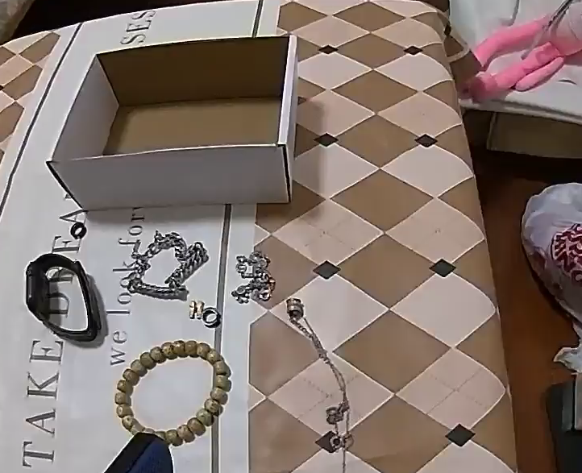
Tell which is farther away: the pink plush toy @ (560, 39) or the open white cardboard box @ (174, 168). The more distant is the pink plush toy.
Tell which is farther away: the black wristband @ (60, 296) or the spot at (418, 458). The more distant is the black wristband @ (60, 296).
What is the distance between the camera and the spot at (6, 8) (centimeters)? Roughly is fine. Roughly 65 centimeters.
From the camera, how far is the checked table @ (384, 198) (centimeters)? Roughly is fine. It's roughly 38 centimeters from the lens.
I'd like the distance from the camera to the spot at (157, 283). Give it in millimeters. That's 359 millimeters.
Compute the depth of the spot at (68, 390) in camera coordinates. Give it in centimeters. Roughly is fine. About 32 centimeters.
